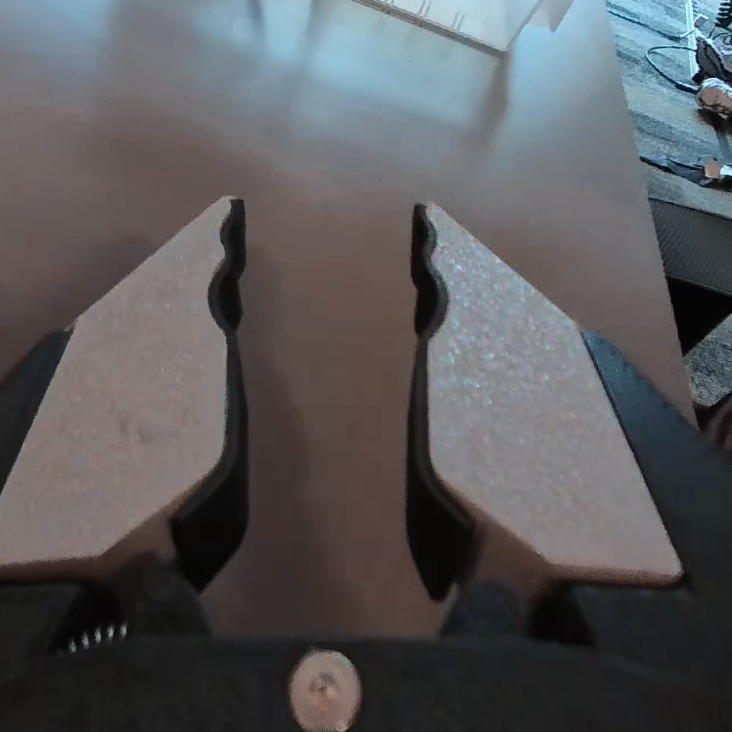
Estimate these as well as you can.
### the camera and the spot at (x=629, y=522) more than 2 inches apart? Reply YES or NO.
YES

### does the camera sit more than 20 inches from the spot at (x=423, y=88)
Reply YES or NO.
NO

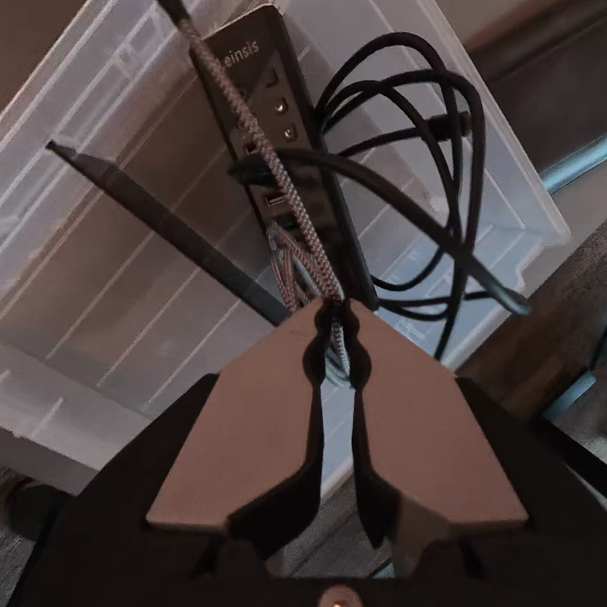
### the camera and the spot at (x=13, y=35) more than 20 inches apart? Reply YES or NO.
NO

### does the camera sit more than 8 inches from the spot at (x=113, y=245)
Reply YES or NO.
YES

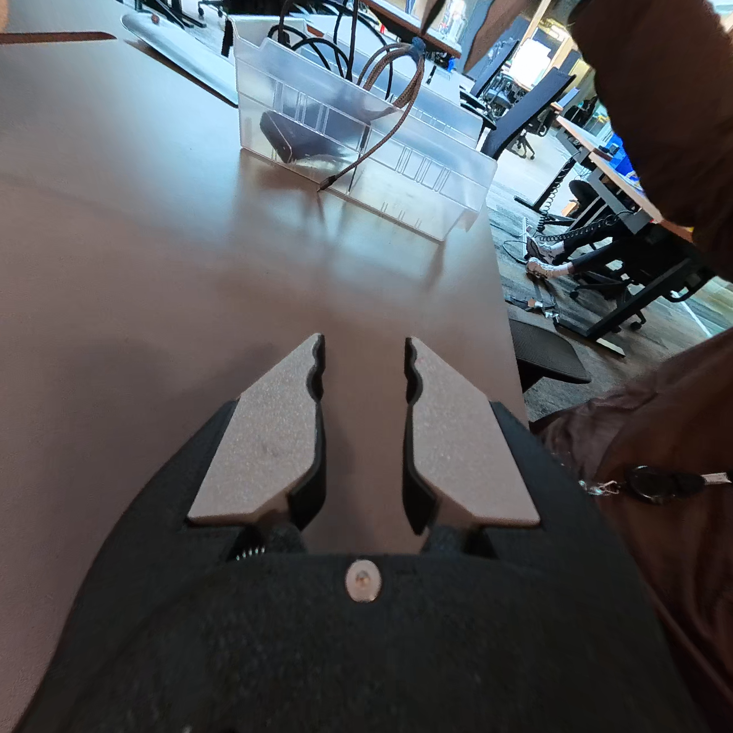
### the camera and the spot at (x=393, y=248) more than 20 inches apart? Reply YES or NO.
NO

### does the camera sit more than 130 inches from the spot at (x=608, y=236)
Reply YES or NO.
NO

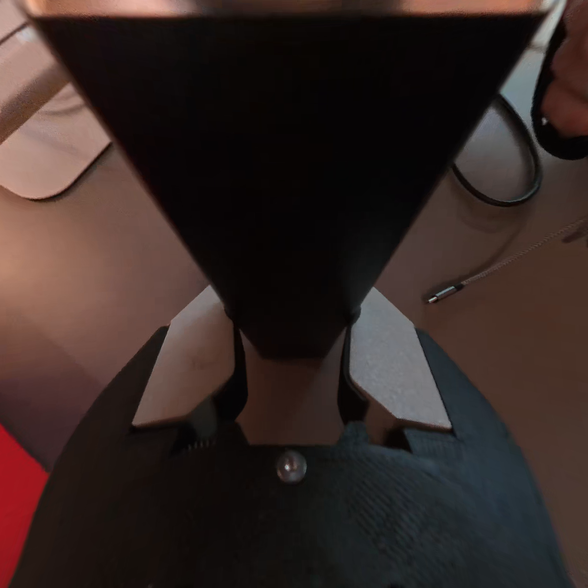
### the camera and the spot at (x=168, y=292) more than 17 inches apart? Reply YES or NO.
NO

### does the camera sit more than 3 inches from the spot at (x=587, y=334)
Reply YES or NO.
YES

